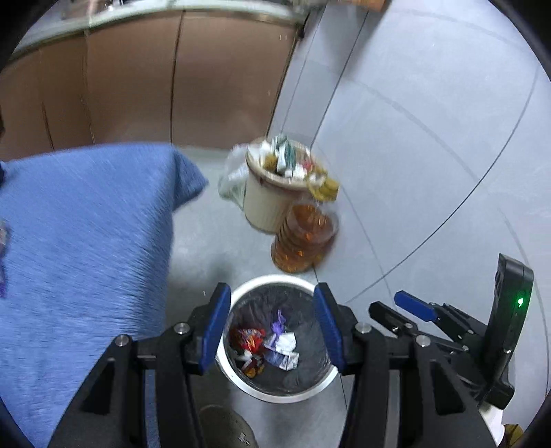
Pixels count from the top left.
range offset pixel <196, 291> behind pixel <326, 317> (millimeters) = 513
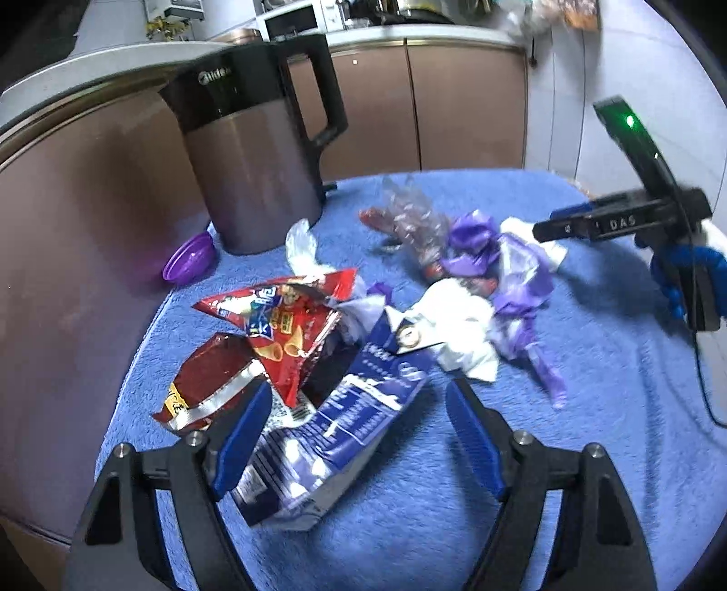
range offset pixel <293, 213> behind pixel <279, 433> (millimeters) = 203
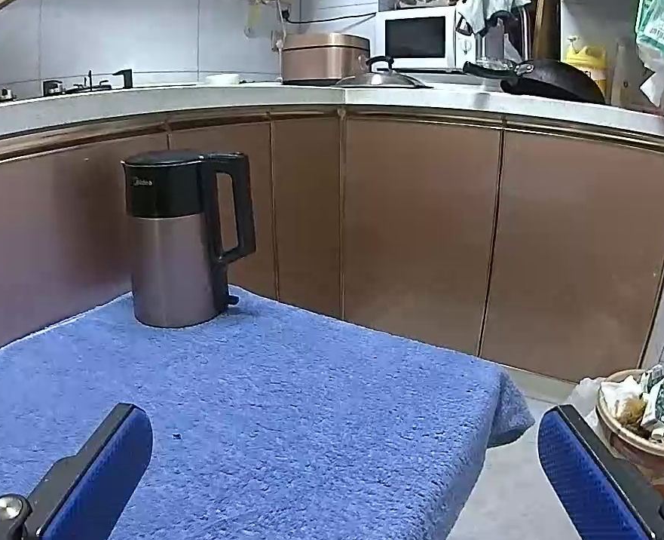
range offset pixel <631, 99> behind pixel <126, 148> (millimeters) = 476
